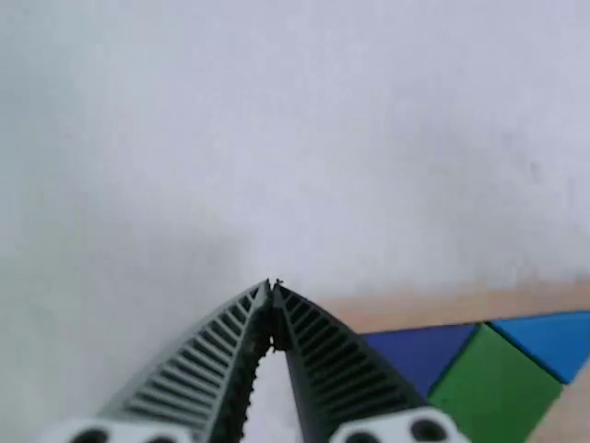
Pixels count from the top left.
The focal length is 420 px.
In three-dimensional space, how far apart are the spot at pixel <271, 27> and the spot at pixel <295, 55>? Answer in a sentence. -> I get 0.015 meters.
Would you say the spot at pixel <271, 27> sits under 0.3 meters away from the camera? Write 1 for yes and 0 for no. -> 1
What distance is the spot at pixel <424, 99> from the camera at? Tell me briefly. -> 0.163 meters.
